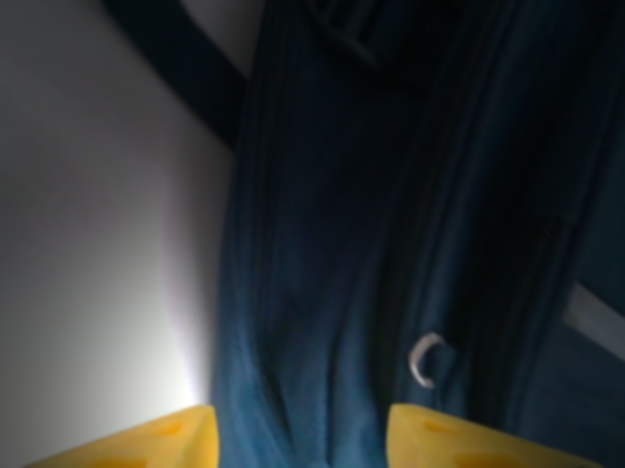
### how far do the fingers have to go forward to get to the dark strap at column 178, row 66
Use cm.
About 8.4 centimeters along the axis.

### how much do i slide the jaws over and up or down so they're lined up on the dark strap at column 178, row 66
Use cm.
You'd go 4.0 centimeters left and 6.9 centimeters up.

